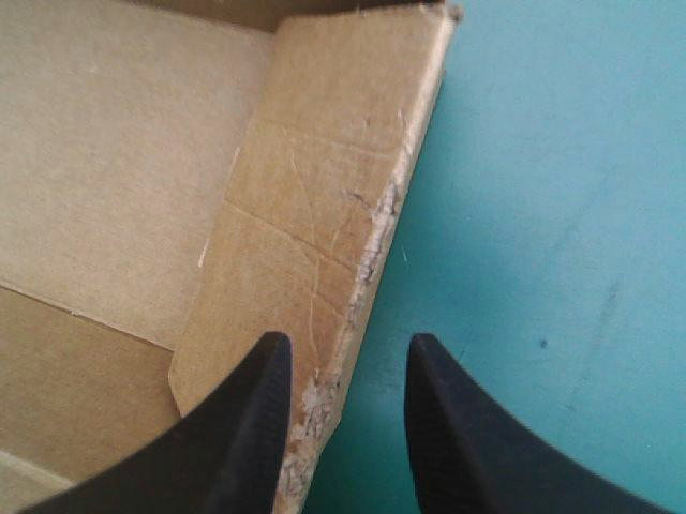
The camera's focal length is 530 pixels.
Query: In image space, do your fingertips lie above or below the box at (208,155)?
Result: Below.
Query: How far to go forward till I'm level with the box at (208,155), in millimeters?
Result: 174 millimeters.
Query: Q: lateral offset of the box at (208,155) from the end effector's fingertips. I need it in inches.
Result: 2.9 inches left.
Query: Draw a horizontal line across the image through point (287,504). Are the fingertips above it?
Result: Yes.
